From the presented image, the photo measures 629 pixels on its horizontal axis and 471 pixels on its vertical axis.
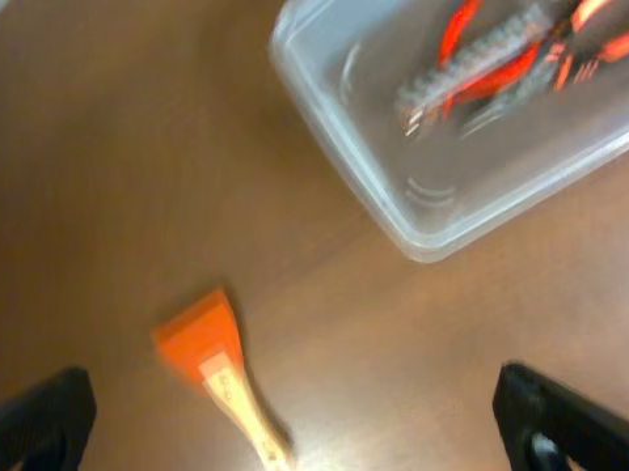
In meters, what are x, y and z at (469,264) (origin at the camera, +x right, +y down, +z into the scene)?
(0.131, 0.025, 0.364)

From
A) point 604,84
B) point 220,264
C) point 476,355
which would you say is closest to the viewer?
point 604,84

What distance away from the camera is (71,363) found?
0.475 metres

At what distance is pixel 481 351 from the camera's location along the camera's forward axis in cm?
37.1

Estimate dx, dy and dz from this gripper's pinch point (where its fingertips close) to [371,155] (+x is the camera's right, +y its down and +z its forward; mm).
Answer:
(54, -104, 276)

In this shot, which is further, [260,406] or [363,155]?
[260,406]

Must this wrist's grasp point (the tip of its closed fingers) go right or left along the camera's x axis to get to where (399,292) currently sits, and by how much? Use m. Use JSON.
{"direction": "right", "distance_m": 0.079}

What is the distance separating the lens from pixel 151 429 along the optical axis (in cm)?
46.1

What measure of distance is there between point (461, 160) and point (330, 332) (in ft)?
0.629

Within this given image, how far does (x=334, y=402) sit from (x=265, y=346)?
0.085 m

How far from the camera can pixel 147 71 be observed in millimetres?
409

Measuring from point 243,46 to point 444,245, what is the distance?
0.253 m

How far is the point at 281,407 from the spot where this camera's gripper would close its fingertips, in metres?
0.355

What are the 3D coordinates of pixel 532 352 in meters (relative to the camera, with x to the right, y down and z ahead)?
(0.183, 0.098, 0.362)

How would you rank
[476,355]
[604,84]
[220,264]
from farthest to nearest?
1. [220,264]
2. [476,355]
3. [604,84]

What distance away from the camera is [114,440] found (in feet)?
1.555

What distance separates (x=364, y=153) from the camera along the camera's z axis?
37.2 cm

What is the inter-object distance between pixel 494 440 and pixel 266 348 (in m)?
0.220

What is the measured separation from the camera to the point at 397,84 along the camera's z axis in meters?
0.359

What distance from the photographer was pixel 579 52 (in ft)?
1.069

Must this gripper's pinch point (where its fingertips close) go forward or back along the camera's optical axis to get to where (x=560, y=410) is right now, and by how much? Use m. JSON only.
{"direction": "back", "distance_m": 0.020}

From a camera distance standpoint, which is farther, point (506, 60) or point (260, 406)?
point (260, 406)

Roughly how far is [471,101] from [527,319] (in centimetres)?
18.6

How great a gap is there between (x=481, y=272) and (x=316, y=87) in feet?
0.699

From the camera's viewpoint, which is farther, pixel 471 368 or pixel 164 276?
pixel 164 276

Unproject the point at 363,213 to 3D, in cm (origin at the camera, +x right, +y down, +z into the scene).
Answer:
(4.3, -1.9, 37.9)

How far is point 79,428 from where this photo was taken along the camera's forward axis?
0.088 meters
